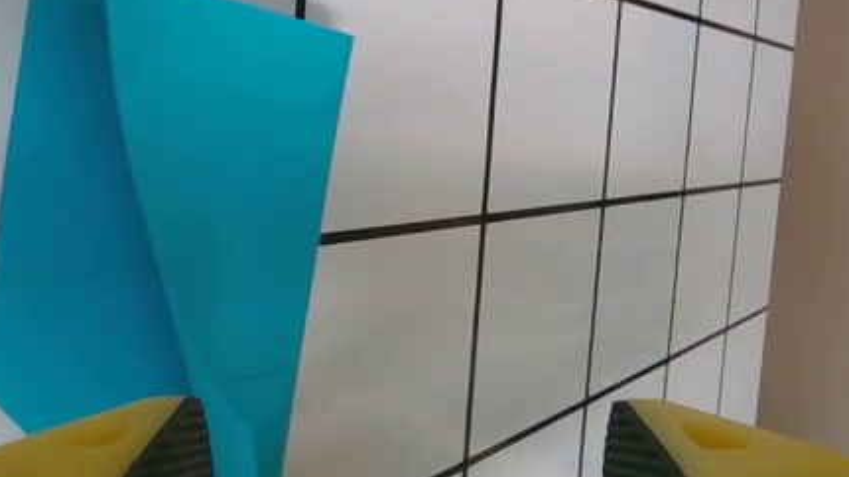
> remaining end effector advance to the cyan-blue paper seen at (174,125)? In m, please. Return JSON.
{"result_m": 0.110}
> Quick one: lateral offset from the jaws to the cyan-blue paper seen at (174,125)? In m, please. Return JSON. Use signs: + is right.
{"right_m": -0.058}
